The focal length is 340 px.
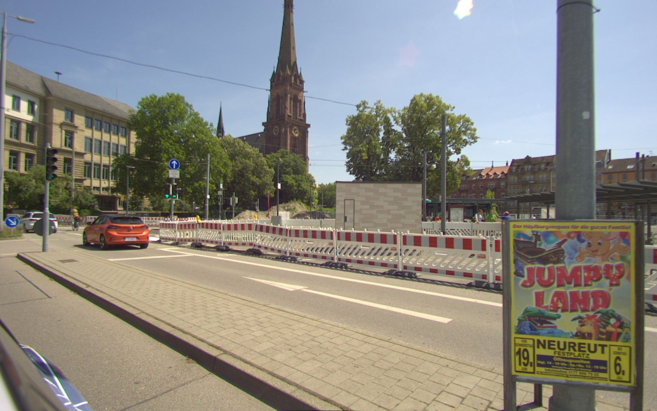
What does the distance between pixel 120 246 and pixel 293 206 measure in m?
48.4

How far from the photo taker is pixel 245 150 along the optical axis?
6413 cm

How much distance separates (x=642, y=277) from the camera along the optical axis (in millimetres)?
9872

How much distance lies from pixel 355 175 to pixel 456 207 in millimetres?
29038

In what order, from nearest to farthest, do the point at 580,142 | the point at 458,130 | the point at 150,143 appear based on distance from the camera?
the point at 580,142 < the point at 458,130 < the point at 150,143

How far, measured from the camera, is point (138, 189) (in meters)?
53.7

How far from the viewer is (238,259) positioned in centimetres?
1172

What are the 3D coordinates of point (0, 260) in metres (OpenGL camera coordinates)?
(-9.89, -1.68, -10.44)

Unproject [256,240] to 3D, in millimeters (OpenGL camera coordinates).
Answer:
(-3856, -2027, -19697)

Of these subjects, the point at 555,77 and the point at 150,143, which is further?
the point at 150,143

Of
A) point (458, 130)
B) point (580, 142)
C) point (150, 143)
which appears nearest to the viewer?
point (580, 142)

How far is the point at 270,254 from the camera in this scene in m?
14.3

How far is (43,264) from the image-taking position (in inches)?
340

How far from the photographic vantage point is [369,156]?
54.5 m

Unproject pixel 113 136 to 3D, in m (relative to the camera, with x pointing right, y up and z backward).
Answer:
(-40.87, 12.78, -66.29)

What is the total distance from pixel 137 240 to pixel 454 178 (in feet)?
156

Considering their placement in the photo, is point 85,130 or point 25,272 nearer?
point 25,272

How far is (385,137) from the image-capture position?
195ft

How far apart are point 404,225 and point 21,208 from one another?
2285 inches

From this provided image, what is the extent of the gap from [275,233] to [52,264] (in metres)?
6.27

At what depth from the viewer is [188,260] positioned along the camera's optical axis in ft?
35.1

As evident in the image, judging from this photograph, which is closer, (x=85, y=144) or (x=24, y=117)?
(x=24, y=117)

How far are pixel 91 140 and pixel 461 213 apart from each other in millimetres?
64173
